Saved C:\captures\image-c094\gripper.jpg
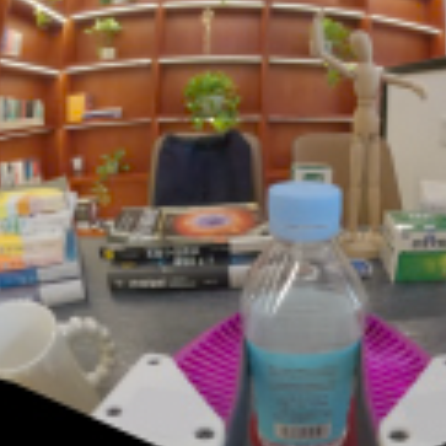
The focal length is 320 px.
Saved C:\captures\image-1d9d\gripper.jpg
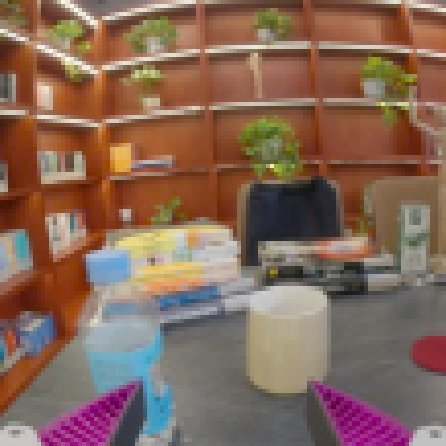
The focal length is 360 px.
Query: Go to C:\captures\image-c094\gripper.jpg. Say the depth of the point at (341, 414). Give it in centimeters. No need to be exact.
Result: 13 centimeters, roughly.
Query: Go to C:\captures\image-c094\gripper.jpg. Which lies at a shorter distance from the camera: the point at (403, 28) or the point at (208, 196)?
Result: It looks like the point at (208, 196) is nearer.
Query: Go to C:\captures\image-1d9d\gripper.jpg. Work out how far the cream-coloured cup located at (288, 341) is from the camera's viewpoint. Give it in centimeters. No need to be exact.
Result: It's 31 centimeters away.
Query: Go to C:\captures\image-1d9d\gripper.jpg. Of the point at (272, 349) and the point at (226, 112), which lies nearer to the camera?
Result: I'd say the point at (272, 349).
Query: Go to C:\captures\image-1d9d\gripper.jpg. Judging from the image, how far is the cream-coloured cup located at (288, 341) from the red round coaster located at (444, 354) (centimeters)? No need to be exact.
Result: Best guess: 20 centimeters.
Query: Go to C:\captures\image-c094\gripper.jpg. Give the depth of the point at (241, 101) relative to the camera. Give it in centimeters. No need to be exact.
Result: Roughly 230 centimeters.
